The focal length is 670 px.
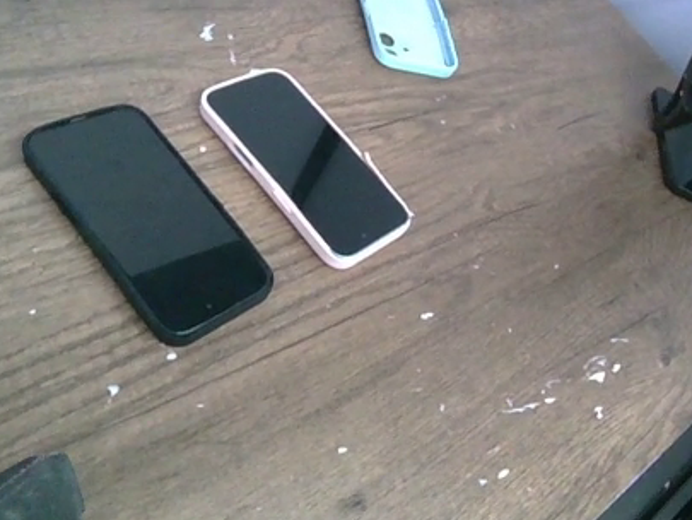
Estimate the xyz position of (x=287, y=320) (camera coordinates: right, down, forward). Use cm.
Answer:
(-3.3, 3.5, 38.8)

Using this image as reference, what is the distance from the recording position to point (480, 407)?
0.403 metres

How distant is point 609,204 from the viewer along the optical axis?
55.1 centimetres

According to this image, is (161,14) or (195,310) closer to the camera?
(195,310)

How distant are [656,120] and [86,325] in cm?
54.5

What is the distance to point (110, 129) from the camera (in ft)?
1.318

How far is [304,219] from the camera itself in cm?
41.6

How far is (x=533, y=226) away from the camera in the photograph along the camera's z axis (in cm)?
50.3

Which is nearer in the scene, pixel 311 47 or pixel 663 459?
pixel 663 459

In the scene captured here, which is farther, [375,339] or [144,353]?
[375,339]

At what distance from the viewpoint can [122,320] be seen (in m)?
0.354

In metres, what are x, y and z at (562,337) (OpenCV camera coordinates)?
(0.150, 0.054, 0.456)

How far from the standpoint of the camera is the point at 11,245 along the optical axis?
355 millimetres

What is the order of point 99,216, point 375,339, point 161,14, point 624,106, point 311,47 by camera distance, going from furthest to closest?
point 624,106, point 311,47, point 161,14, point 375,339, point 99,216

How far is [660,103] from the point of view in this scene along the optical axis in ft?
2.115

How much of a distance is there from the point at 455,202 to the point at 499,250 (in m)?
0.047

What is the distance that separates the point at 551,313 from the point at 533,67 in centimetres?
26.9

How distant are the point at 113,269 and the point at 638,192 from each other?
1.449ft

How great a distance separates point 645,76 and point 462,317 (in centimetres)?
41.8

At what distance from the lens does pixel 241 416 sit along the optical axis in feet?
1.150

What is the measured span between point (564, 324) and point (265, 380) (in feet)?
0.724

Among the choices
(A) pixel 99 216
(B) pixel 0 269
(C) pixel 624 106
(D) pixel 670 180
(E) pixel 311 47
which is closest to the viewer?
(B) pixel 0 269

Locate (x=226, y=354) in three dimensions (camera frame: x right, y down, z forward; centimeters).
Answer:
(-6.4, 5.1, 36.5)
